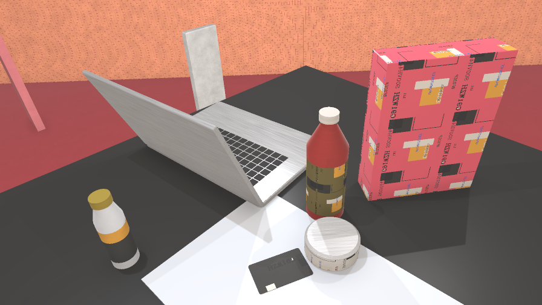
> What's the 3D distance the laptop at column 205, row 147 to the can at column 332, row 244?
A: 9.5 inches B: 3.9 inches C: 6.1 inches
A
> Which would the camera see as farther away: pixel column 15, row 157 or the laptop at column 205, row 147?
A: the laptop at column 205, row 147 B: pixel column 15, row 157
B
> What's the length of the vector from the card at column 279, row 270 to the bottle at column 326, row 167?
A: 9.8 inches B: 6.8 inches
B
> what depth is the bottle at column 326, row 167 at
A: 21.9 inches B: 50.2 inches C: 33.2 inches
A
> Can you tell how far pixel column 198, row 244 is from the camera?
A: 53.2 inches B: 35.5 inches C: 79.9 inches D: 23.7 inches
D
